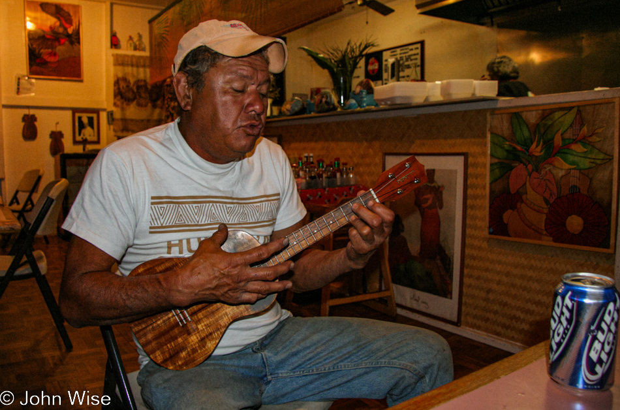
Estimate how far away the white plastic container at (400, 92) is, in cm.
284.8
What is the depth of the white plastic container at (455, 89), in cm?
260.4
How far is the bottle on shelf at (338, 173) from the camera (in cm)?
356.4
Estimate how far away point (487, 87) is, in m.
2.584
